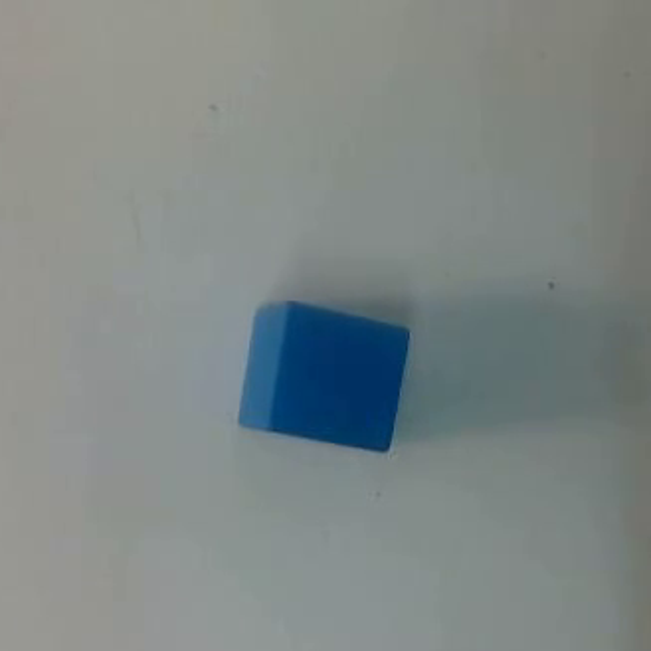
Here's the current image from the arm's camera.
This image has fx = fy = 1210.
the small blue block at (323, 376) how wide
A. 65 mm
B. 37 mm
B
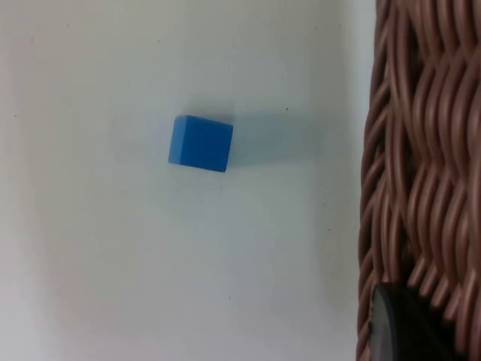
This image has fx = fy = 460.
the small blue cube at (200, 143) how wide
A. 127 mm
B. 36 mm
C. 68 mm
B
